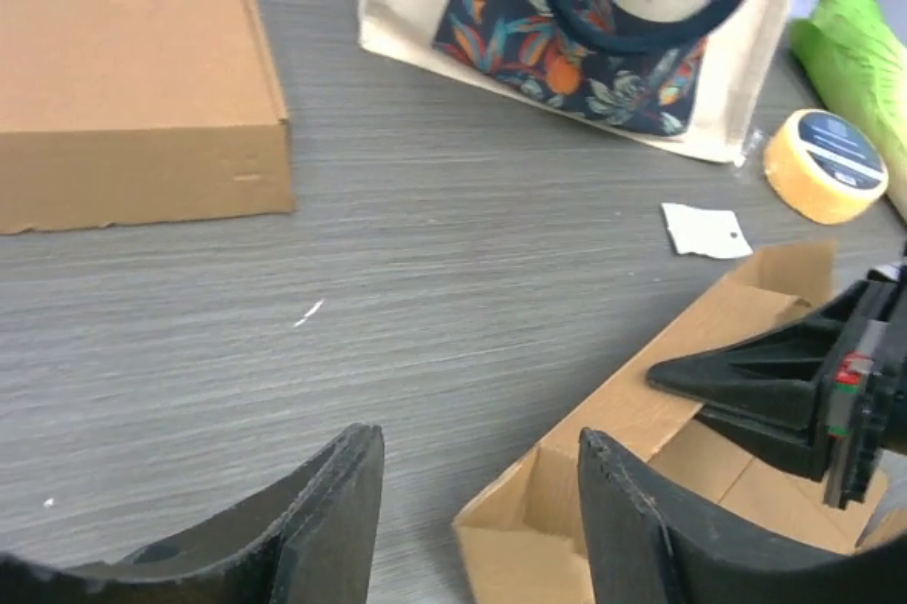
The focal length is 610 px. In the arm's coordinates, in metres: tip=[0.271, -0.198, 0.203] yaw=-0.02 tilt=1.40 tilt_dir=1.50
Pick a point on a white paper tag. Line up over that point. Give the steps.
White paper tag: pixel (712, 234)
Where the gripper would land: (378, 584)
Gap right in the picture ~ 0.243 m
Gap up in the picture ~ 0.282 m
Picture right, in the arm's axes = (cos(yaw), sin(yaw)) = (cos(-0.02), sin(-0.02)) = (1.000, -0.020)
Picture up, in the arm's axes = (-sin(yaw), cos(yaw)) = (0.020, 1.000)
Move = gap right * picture right + gap up * picture up = 0.243 * (1.000, -0.020) + 0.282 * (0.020, 1.000) = (0.249, 0.277) m
New position = tip + move = (0.271, -0.198) + (0.249, 0.277) = (0.520, 0.079) m
Length of the move = sqrt(0.249**2 + 0.277**2) = 0.372 m
Lined up already (within 0.02 m)? 0.372 >= 0.02, so no
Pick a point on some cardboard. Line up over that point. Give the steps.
Cardboard: pixel (145, 111)
Where the gripper would land: (378, 584)
Gap right in the picture ~ -0.150 m
Gap up in the picture ~ 0.216 m
Picture right, in the arm's axes = (cos(yaw), sin(yaw)) = (cos(-0.02), sin(-0.02)) = (1.000, -0.020)
Picture up, in the arm's axes = (-sin(yaw), cos(yaw)) = (0.020, 1.000)
Move = gap right * picture right + gap up * picture up = -0.150 * (1.000, -0.020) + 0.216 * (0.020, 1.000) = (-0.146, 0.219) m
New position = tip + move = (0.271, -0.198) + (-0.146, 0.219) = (0.125, 0.021) m
Length of the move = sqrt((-0.146)**2 + 0.219**2) = 0.263 m
Lined up already (within 0.02 m)? 0.263 >= 0.02, so no
